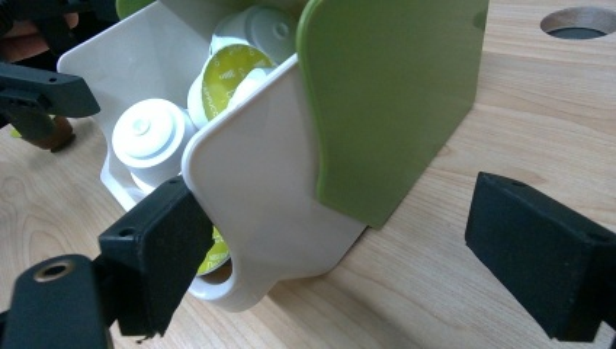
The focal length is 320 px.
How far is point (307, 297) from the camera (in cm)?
16.4
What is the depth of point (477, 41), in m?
0.177
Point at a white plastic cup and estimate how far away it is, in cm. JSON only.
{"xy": [154, 130], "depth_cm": 14.6}
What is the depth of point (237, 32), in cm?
16.5
